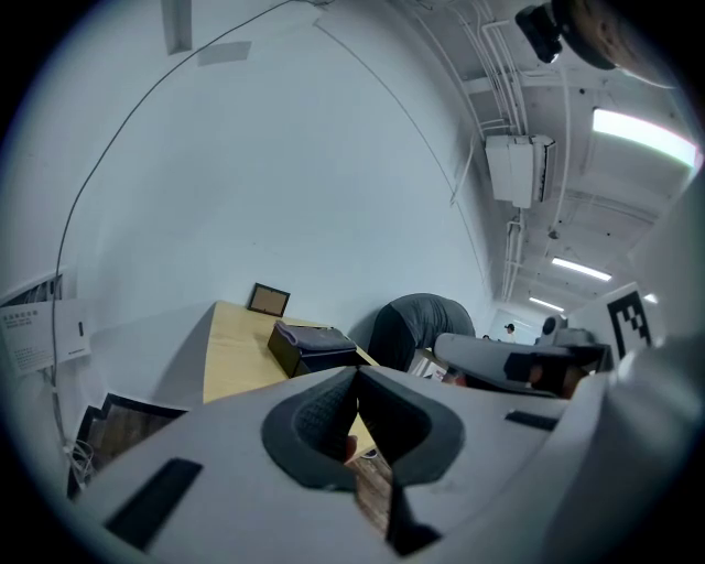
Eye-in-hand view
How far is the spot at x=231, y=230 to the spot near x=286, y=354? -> 18.0 inches
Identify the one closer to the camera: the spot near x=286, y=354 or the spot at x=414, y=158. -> The spot near x=286, y=354
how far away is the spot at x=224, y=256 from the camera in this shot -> 19.5 inches
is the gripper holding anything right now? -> no, it doesn't seem to be holding anything.
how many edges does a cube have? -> twelve edges
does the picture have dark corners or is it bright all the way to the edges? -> the corners are black, since the wide fisheye view fades out there.
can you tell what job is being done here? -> not really, though it may be about handling the dark cloth-like thing on the table.
